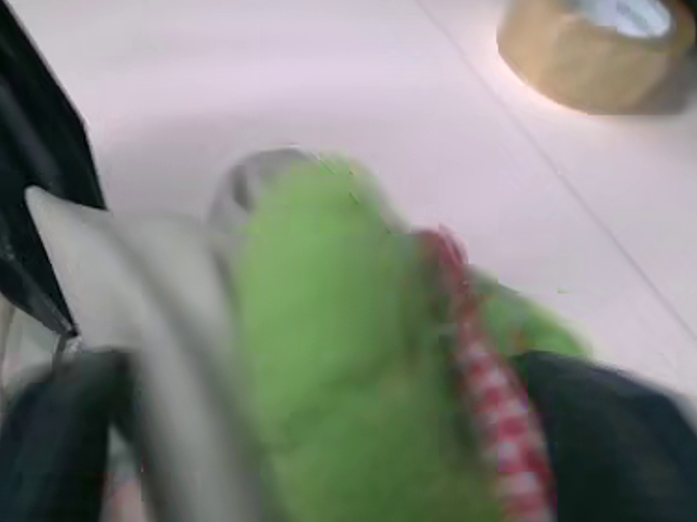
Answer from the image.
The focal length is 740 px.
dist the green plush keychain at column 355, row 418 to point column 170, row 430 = 2.5cm
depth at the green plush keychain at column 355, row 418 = 8.3cm
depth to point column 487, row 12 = 50.7cm
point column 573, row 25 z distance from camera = 43.6cm
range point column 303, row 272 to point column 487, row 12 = 45.5cm
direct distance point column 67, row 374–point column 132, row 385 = 1.1cm
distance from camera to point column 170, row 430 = 9.0cm
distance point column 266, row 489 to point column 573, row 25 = 40.6cm
